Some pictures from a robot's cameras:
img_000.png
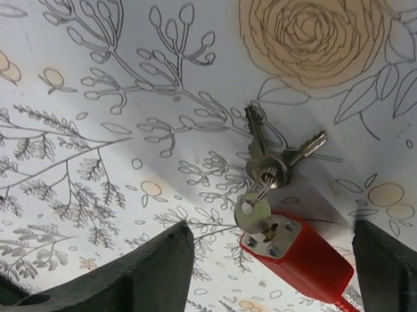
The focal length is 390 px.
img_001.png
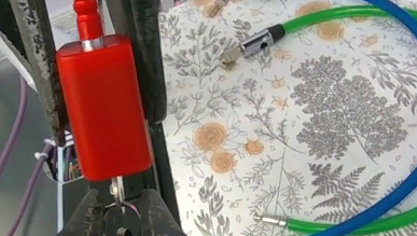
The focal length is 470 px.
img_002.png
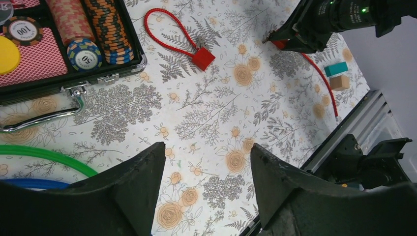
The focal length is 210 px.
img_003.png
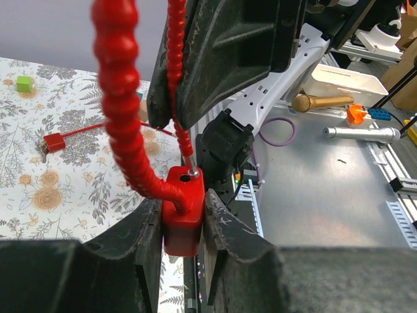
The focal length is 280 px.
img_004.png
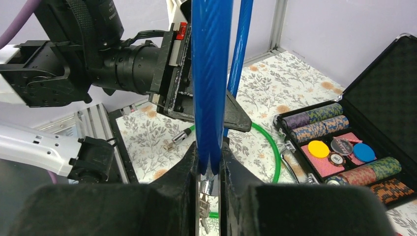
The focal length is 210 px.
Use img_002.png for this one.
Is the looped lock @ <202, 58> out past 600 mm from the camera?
No.

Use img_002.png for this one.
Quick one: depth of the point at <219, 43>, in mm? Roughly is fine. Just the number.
416

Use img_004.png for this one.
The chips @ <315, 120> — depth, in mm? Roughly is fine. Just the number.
572

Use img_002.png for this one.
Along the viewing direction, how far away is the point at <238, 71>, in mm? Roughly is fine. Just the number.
426

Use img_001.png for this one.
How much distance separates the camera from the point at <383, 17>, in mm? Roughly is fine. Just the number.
616

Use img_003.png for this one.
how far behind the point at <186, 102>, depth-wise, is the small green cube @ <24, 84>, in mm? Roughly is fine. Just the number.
478

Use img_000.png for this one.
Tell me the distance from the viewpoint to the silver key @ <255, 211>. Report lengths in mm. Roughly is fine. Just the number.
136

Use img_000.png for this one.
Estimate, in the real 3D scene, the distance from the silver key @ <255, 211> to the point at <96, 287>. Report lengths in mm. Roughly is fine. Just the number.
65

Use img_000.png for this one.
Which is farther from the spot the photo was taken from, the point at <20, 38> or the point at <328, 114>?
point at <20, 38>

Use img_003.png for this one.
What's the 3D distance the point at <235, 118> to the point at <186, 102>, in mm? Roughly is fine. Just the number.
383

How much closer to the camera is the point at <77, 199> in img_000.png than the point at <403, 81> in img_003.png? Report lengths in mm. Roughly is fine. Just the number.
1750

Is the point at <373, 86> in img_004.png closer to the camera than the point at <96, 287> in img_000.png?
No.

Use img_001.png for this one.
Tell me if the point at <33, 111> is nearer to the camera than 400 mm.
No.

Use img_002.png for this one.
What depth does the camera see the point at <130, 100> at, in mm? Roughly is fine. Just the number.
333

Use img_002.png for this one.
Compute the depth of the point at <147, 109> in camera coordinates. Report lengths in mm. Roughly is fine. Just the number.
341

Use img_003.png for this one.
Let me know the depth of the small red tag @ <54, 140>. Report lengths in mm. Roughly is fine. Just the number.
511

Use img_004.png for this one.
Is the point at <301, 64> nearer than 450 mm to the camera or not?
No.

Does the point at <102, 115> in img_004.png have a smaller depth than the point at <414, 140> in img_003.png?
Yes.

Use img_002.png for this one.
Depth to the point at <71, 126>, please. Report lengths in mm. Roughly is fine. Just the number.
294

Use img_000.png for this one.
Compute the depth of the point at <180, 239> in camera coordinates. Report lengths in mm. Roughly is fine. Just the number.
128

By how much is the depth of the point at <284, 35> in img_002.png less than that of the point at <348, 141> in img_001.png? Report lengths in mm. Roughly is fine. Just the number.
120

